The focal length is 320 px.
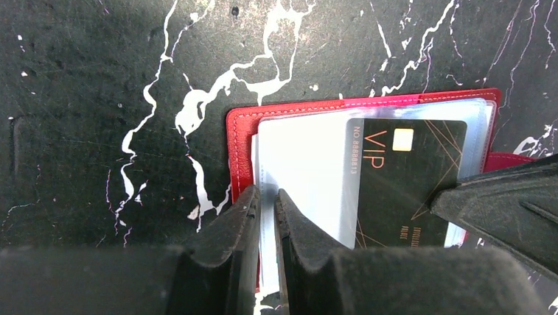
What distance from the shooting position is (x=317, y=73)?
0.148 metres

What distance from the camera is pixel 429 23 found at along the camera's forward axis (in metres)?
0.158

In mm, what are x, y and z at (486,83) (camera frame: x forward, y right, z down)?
(184, 119, -43)

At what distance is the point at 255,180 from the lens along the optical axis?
0.153 metres

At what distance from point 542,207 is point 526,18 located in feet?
0.353

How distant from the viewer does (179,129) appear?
136mm

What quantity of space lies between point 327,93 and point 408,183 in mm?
61

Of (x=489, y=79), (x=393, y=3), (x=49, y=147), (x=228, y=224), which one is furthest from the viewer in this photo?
(x=489, y=79)

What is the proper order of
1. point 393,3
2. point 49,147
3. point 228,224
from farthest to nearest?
point 393,3, point 49,147, point 228,224

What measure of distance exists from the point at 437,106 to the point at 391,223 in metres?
0.068

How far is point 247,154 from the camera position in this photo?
149mm

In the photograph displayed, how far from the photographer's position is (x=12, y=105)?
0.113m

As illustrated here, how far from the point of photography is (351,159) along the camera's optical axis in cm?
16.4

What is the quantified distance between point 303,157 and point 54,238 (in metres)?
0.117

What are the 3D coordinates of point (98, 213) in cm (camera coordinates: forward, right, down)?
(13.7, -7.9, 2.4)

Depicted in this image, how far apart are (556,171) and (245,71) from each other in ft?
0.462

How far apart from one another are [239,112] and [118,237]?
80mm

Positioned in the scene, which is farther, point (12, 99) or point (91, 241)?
point (91, 241)

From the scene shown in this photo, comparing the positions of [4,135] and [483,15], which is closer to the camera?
[4,135]

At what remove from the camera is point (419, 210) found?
164mm

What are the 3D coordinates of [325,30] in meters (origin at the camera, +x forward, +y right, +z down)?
(0.142, 0.021, -0.057)

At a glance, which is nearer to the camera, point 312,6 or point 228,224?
point 228,224

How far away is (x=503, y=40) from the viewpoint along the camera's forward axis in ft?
0.582
